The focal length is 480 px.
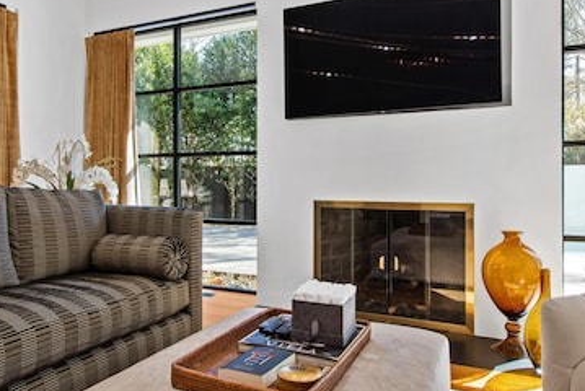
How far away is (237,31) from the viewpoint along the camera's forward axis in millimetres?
3749

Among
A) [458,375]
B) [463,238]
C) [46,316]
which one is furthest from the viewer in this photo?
[463,238]

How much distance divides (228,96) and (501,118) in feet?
6.71

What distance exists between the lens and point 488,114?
271cm

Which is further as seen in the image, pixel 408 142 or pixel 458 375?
pixel 408 142

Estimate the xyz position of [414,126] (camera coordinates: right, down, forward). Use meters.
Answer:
(0.74, -0.43, 2.91)

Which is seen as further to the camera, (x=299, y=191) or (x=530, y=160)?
(x=299, y=191)

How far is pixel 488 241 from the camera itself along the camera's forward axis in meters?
2.73

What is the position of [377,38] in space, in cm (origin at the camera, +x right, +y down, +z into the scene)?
(53, -100, 298)

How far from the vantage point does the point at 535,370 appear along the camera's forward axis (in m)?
2.33

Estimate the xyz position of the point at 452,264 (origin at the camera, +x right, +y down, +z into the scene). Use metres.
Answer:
(0.93, 0.40, 2.84)

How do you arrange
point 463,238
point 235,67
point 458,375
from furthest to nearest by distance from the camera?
1. point 235,67
2. point 463,238
3. point 458,375

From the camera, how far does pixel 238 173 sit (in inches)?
150

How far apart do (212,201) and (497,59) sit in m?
2.36

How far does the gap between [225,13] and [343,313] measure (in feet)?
9.60

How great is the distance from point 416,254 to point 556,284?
2.45 feet

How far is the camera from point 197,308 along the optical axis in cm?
241

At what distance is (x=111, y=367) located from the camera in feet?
6.19

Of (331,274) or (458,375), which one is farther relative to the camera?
(331,274)

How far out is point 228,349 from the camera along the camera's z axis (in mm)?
1483

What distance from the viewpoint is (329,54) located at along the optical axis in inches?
123

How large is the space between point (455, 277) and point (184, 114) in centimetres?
249

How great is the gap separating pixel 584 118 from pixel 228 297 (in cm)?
268
